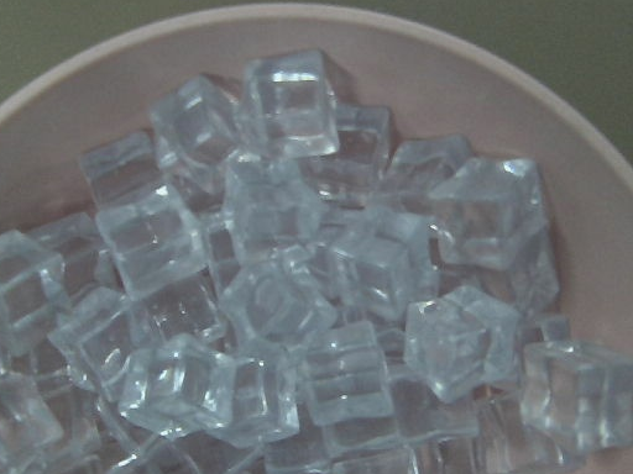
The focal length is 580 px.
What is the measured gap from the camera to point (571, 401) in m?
0.149

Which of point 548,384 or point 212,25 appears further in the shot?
point 548,384

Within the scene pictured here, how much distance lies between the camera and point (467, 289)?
6.47 inches

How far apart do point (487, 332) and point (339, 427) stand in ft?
0.167

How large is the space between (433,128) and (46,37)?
17.0 cm

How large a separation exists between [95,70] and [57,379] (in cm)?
8.6

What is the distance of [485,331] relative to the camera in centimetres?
15.6

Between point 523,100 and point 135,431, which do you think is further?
point 135,431

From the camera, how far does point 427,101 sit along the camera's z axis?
15.5cm

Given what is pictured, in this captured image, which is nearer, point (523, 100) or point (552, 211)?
point (523, 100)

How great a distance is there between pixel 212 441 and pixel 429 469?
0.213 ft

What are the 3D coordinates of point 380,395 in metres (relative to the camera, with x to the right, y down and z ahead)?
(0.018, 0.045, 0.165)

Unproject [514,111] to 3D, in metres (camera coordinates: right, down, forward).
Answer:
(0.048, -0.030, 0.140)

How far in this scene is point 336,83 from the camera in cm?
15.7

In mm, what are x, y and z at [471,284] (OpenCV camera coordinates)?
(44, 13, 164)

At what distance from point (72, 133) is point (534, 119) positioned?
0.117m

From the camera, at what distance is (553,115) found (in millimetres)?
132

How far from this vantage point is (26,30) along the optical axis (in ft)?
0.774

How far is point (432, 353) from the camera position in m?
0.157

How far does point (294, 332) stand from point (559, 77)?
6.14 inches

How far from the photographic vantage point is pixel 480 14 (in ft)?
0.774
